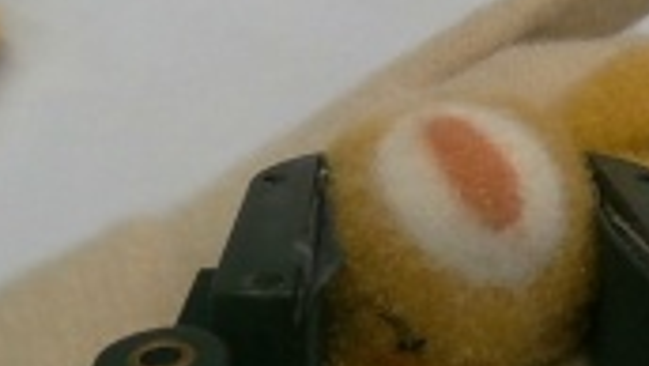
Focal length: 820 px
Question: Need depth of the point at (526, 299) from the camera. Tell me briefly.
Answer: Depth: 8.8 centimeters.

Question: For this image, determine the depth of the point at (375, 43). Tell me briefly.
Answer: The depth is 18.4 centimeters.

Question: When you look at this picture and think about how far things are from the camera, which would you say is nearer, the point at (575, 288) or the point at (367, 62)? Tell me briefly.
Answer: The nearer one is the point at (575, 288).

Question: What depth does the camera see the point at (567, 194) at? Tell me briefly.
Answer: Estimated at 9.2 centimeters.

